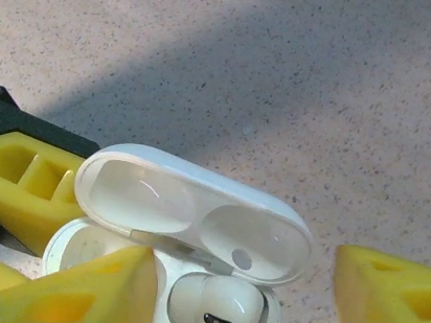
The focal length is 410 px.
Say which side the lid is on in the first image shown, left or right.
left

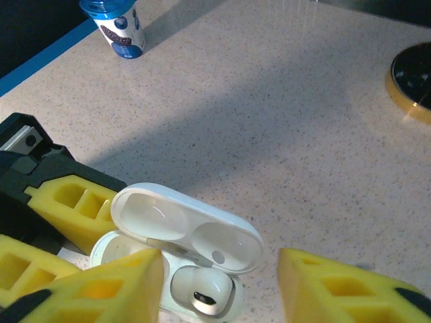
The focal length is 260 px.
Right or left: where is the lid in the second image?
left

